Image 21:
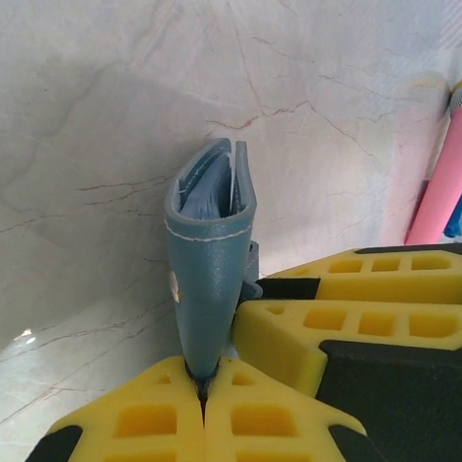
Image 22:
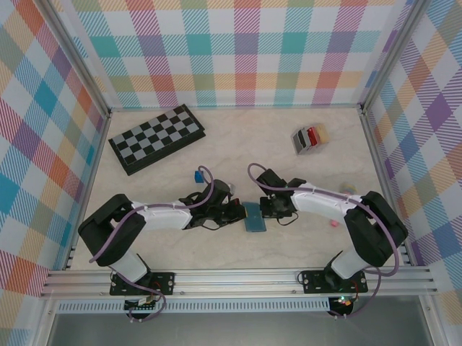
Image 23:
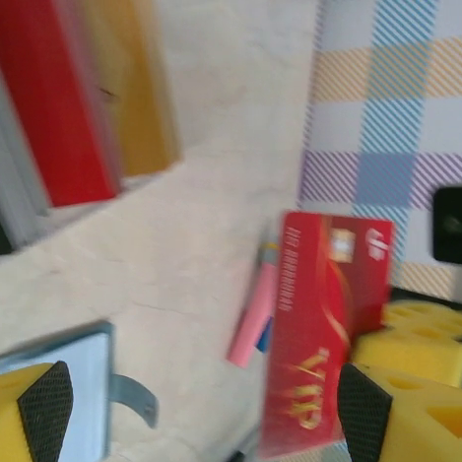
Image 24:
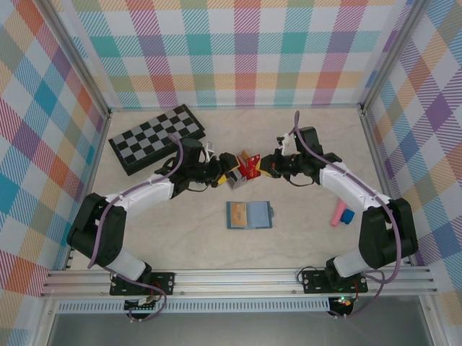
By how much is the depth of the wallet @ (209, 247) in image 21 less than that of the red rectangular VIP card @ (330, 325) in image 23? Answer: 6.5 cm
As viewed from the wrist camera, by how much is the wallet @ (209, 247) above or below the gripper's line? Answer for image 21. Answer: Up: 4.0 cm
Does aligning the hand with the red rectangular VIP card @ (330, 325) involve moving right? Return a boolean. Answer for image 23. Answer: True
